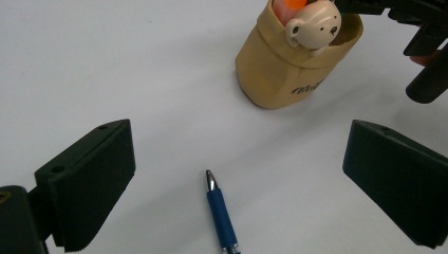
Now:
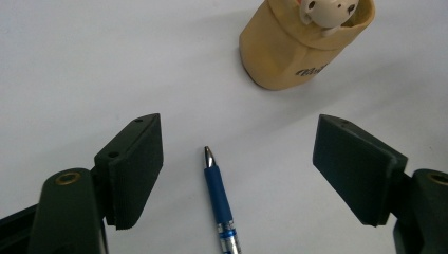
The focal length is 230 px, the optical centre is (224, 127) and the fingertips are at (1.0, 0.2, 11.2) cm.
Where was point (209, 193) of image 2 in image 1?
[213, 216]
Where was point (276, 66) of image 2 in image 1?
[271, 86]
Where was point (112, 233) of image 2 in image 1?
out of view
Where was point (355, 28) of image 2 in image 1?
[344, 45]
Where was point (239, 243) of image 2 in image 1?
out of view
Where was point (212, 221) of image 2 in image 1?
[217, 246]
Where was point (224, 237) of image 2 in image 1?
out of view
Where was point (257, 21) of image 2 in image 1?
[249, 46]
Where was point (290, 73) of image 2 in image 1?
[285, 92]
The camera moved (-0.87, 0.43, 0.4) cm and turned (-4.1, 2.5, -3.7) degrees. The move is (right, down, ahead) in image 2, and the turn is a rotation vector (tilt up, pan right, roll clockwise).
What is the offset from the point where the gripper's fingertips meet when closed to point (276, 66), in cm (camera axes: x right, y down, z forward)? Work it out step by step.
In image 1: (271, 86)
Lens distortion: small
Corrected for the turn = (271, 86) rotated by (4.1, -2.5, 3.7) degrees = (264, 72)
Parallax in x = 264 − 276 = -12 px
Pixels from centre = 264 − 224 = 40 px
Depth = (focal length × move right − pixels from centre × move ahead) / parallax = (230 × (-0.87) − 40 × 0.4) / (-12) = (-200.1 − 16) / (-12) = -216.1 / (-12) = 18.0 cm
Right of the camera = (x − centre x) × depth / focal length = (276 − 224) × 18.0 / 230 = 4.1 cm
Down from the camera = (y − centre y) × depth / focal length = (66 − 127) × 18.0 / 230 = -4.8 cm
From the fingertips = (right, down, depth) − fingertips = (4.1, -4.8, 18.0) − (1.0, 0.2, 11.2) = (3.1, -5.0, 6.8) cm
Between the fingers? no
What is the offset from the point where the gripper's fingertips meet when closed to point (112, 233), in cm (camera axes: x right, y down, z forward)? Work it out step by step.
In image 1: out of view, so can't triangulate
Depth by eye ≈ 14.2 cm
Right of the camera = (x − centre x) × depth / focal length = (112 − 224) × 14.2 / 230 = -6.9 cm
Down from the camera = (y − centre y) × depth / focal length = (233 − 127) × 14.2 / 230 = 6.5 cm
From the fingertips = (right, down, depth) − fingertips = (-6.9, 6.5, 14.2) − (1.0, 0.2, 11.2) = (-7.9, 6.3, 3.0) cm
Between the fingers? no
